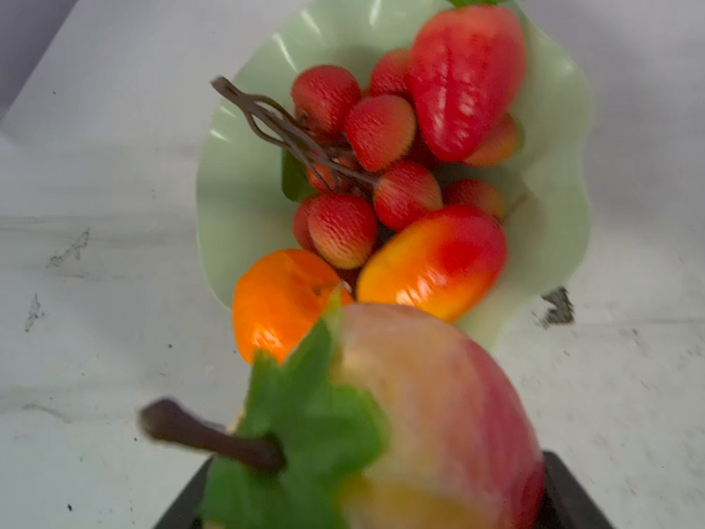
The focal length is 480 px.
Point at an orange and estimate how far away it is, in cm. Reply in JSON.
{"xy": [282, 292], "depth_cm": 22.0}
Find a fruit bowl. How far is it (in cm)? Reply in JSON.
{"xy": [348, 27], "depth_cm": 31.0}
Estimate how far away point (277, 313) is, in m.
0.217
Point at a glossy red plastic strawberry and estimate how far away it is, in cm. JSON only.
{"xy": [470, 42], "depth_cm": 22.8}
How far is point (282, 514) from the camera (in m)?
0.063
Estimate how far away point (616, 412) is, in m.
0.247
